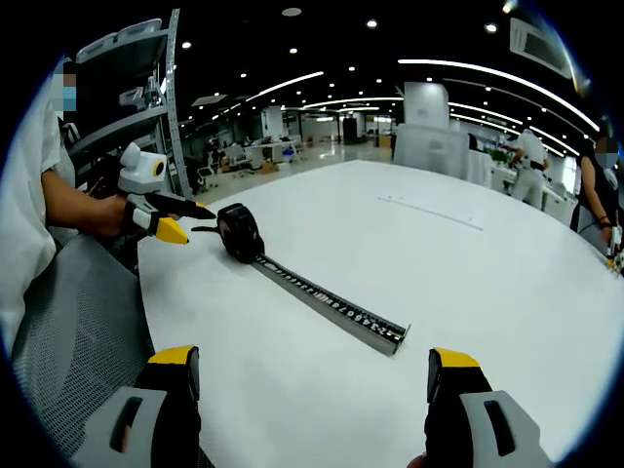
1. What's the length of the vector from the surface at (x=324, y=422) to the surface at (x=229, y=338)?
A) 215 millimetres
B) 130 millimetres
B)
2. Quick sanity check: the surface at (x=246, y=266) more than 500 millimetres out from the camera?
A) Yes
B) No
B)
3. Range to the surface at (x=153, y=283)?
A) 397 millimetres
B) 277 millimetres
B)
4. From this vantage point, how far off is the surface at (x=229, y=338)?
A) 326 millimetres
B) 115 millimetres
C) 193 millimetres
C)
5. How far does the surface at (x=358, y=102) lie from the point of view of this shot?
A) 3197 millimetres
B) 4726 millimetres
B)
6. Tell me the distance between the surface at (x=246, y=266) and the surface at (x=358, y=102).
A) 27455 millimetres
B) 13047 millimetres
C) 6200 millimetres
C)
